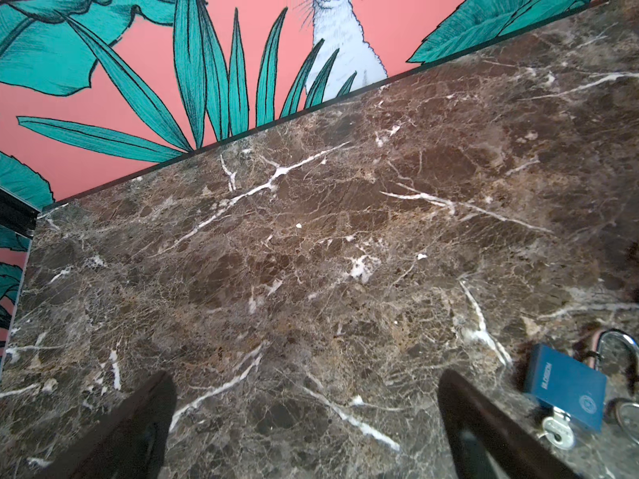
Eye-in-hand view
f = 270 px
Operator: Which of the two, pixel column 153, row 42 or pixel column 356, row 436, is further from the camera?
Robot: That's pixel column 153, row 42.
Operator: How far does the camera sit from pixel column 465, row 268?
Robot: 27.6 centimetres from the camera.
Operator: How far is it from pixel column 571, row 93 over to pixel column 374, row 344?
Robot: About 39.9 centimetres apart.
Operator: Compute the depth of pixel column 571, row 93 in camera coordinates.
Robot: I'd say 36.3 centimetres.
